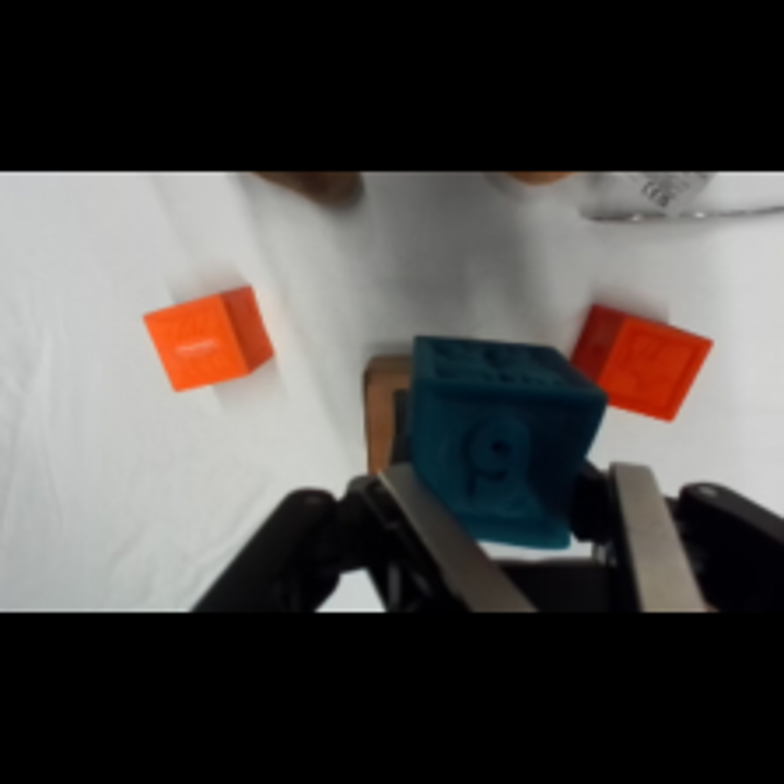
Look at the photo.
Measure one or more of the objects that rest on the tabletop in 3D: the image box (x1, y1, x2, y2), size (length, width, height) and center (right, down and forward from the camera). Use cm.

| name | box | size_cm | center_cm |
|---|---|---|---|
| orange cube block | [570, 308, 714, 420] | [6.3, 5.6, 4.6] | [15.8, -2.1, 28.3] |
| orange cube block | [144, 287, 273, 392] | [5.7, 5.3, 5.1] | [-12.0, -3.8, 29.4] |

